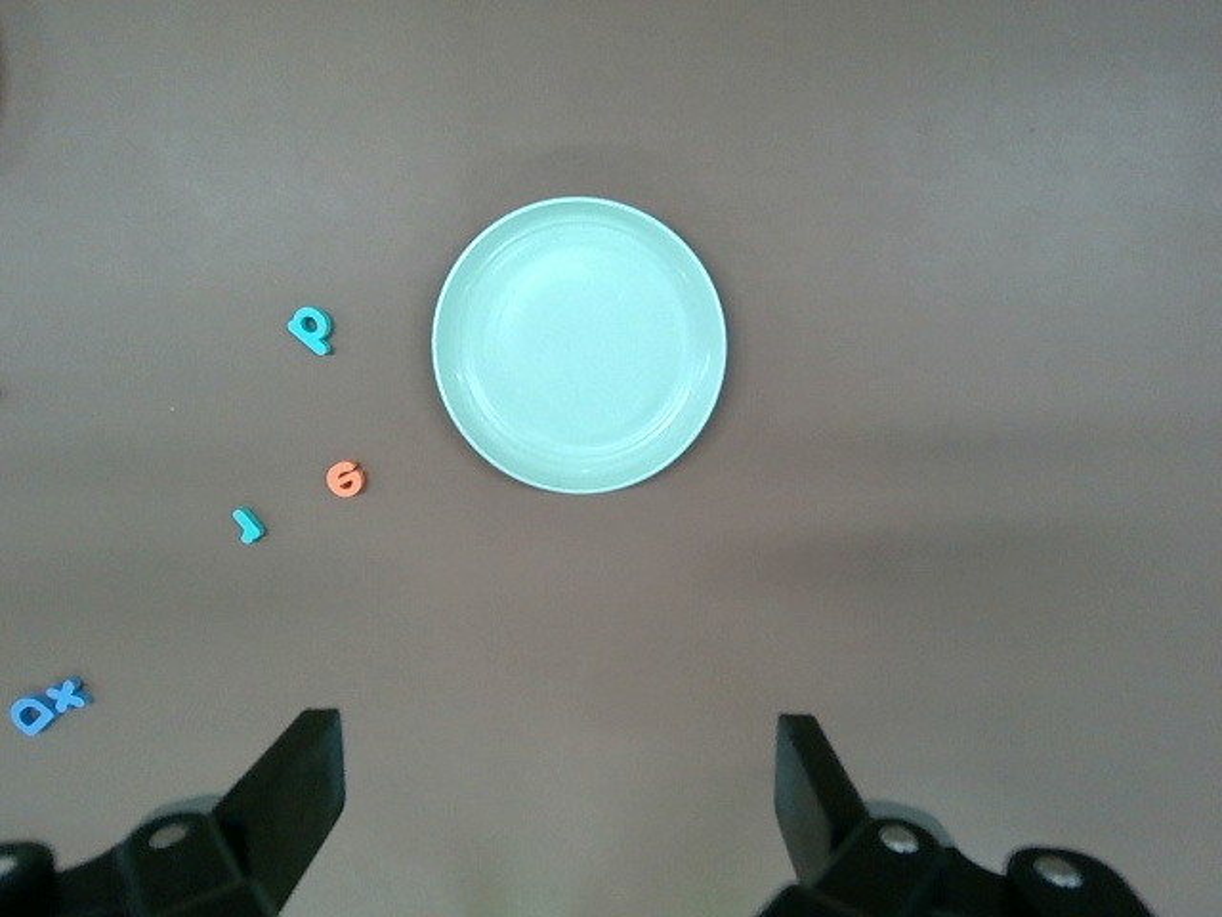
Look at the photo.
the blue plate width: 196 mm.
measured depth of the blue plate: 514 mm.
